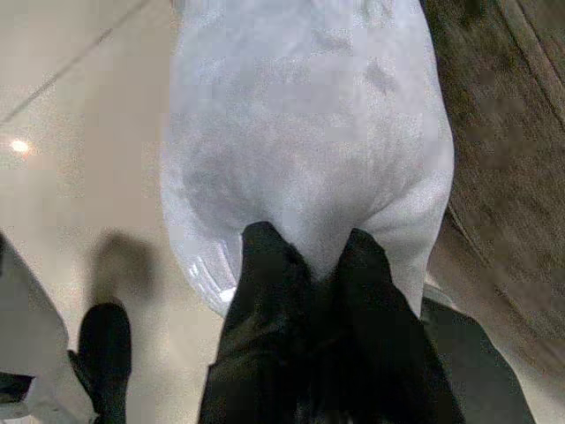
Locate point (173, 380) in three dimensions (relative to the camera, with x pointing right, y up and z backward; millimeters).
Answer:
(-160, -246, -513)

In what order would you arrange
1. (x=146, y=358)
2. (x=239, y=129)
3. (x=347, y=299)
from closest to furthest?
(x=347, y=299) → (x=239, y=129) → (x=146, y=358)

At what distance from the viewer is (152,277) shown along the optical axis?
1.772 feet

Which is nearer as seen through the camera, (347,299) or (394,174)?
(347,299)

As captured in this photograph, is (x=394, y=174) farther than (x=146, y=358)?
No

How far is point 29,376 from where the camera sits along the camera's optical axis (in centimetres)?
30.6

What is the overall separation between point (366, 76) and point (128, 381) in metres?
0.568

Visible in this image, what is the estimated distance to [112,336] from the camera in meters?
0.519

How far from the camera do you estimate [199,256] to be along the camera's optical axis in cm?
11.6

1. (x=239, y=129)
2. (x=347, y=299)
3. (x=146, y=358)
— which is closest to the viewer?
(x=347, y=299)

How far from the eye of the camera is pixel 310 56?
84 mm

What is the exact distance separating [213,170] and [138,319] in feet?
1.672

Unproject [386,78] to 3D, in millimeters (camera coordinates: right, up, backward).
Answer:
(25, 32, -89)

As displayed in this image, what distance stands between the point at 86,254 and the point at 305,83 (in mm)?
558

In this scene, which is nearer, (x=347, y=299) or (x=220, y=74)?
(x=347, y=299)

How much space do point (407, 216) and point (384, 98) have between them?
0.032m

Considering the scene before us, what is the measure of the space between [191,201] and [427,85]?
0.246 ft

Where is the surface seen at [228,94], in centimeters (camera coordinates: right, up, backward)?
(-1.4, 2.8, -8.9)

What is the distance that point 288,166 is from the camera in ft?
0.250

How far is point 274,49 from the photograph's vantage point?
8.6 centimetres

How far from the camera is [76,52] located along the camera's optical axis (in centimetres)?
55.0

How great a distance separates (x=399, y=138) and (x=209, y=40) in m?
0.059

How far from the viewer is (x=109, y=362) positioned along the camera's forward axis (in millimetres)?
507
